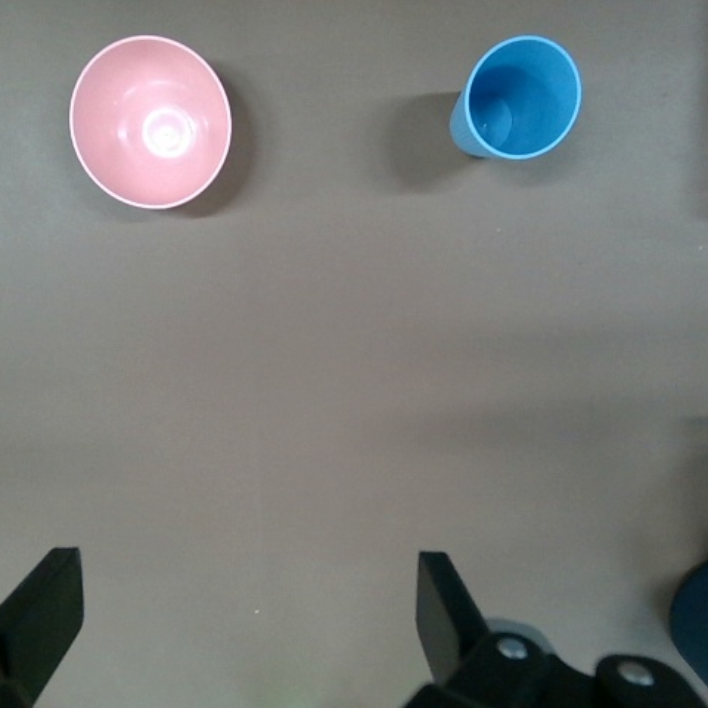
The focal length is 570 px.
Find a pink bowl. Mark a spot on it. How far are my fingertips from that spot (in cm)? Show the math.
Where the fingertips would meet: pixel (255, 564), depth ≈ 16.4 cm
Pink bowl: pixel (149, 106), depth ≈ 50.4 cm
Ahead = object depth - fingertip depth = 50.4 - 16.4 = 34.0 cm
Right of the fingertips ≈ -11.6 cm
Down from the fingertips ≈ -28.1 cm
Straight-line distance = √(ahead² + right² + down²) = √(34.0² + (-11.6)² + (-28.1)²) = 45.6 cm
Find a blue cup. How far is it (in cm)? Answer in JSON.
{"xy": [516, 109], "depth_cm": 49.0}
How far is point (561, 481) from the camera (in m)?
0.582
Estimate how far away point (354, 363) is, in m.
0.563
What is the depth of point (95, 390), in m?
0.579
